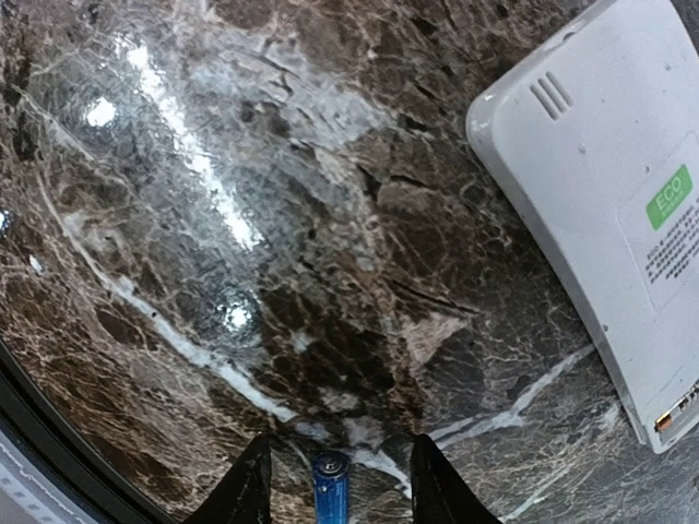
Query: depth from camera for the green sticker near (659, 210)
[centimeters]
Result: 5
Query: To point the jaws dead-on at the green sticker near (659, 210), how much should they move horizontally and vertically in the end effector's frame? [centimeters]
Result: 6 right, 7 up
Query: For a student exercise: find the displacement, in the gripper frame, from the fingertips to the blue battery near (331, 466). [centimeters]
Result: 0 left, 1 down, 0 forward
